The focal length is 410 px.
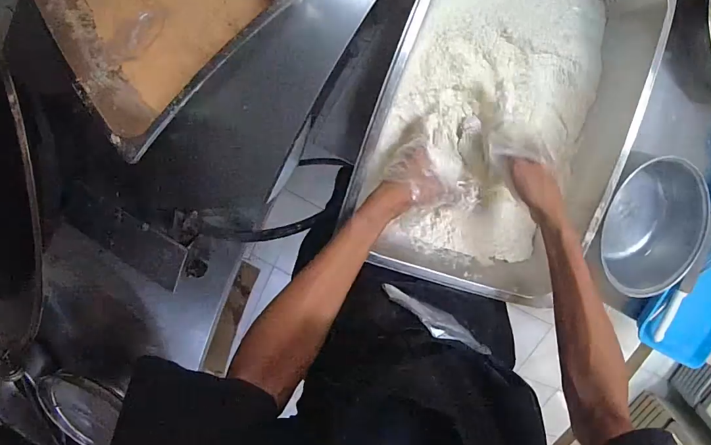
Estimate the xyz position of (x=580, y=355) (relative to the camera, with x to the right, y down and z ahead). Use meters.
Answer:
(0.240, 0.146, 0.374)

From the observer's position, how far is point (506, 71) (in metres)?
0.53

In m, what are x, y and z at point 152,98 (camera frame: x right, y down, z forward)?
(-0.301, -0.177, 0.518)

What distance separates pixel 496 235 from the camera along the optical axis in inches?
23.33

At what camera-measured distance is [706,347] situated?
2.281ft

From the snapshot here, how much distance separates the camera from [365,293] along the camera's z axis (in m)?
0.46

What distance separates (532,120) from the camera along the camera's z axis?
55.0 centimetres

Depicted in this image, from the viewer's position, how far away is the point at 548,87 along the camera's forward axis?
543 mm

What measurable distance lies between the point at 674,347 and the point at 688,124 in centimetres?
50.1

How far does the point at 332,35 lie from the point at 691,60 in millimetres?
662

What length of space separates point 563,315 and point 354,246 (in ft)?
0.81

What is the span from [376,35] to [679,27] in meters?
0.58

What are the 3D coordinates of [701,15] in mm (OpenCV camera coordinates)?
(637, -414, 485)

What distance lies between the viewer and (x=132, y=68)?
503 millimetres

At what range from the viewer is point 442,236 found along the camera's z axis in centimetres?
57.4

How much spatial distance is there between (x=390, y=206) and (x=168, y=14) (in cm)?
42.5

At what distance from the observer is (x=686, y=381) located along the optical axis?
1.58 m
